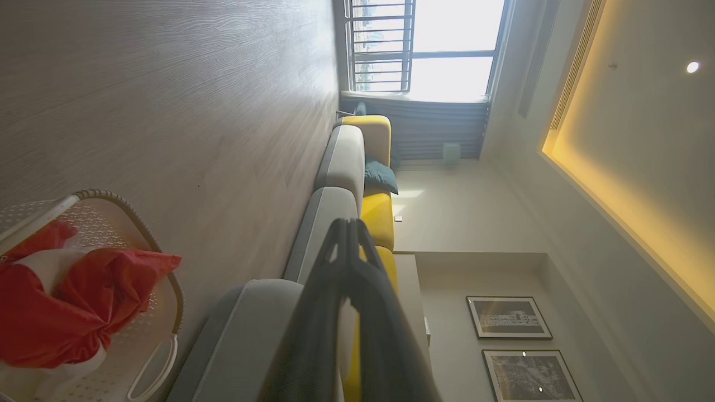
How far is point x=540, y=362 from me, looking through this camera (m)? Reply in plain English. Looks like 2.00 metres.
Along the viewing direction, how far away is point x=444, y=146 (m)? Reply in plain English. Looks like 3.85 metres.
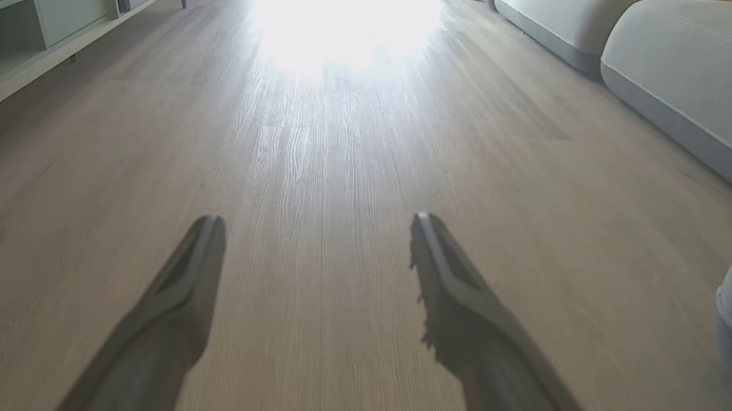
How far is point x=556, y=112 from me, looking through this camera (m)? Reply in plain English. Looks like 1.51 metres.
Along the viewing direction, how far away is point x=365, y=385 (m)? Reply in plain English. Looks like 0.67 metres.
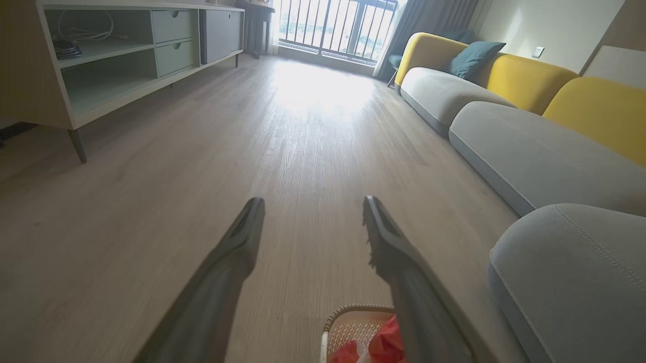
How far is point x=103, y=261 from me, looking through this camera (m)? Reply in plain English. Looks like 0.58 metres.
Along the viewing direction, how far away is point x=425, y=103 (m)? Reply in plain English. Looks like 2.06 metres.
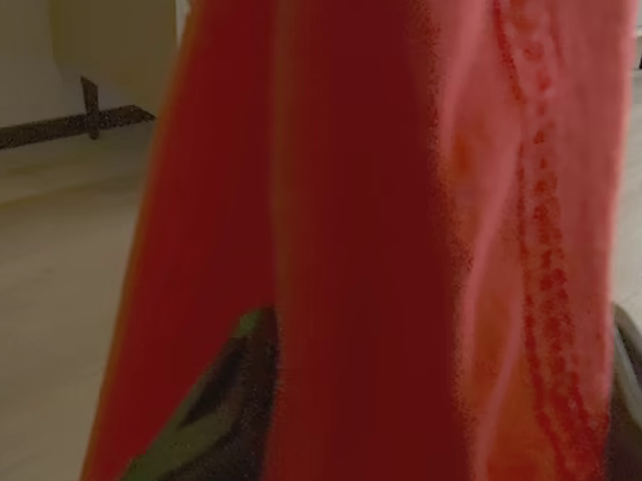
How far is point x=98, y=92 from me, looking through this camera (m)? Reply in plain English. Looks like 1.57 metres.
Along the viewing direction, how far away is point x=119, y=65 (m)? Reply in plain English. Looks like 1.37 metres.
